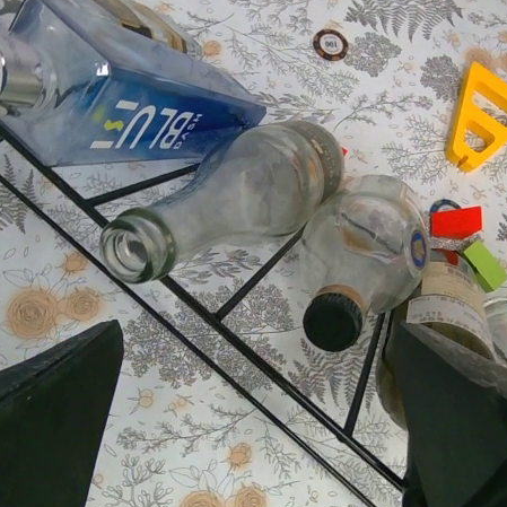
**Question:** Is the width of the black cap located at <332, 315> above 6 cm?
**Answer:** no

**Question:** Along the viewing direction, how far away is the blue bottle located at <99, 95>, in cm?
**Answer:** The depth is 22.0 cm.

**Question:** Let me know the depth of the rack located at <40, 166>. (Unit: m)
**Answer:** About 0.233 m from the camera.

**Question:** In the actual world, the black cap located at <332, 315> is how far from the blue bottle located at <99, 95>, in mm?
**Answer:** I get 149 mm.

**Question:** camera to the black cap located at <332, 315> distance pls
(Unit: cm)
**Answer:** Approximately 23.3 cm.

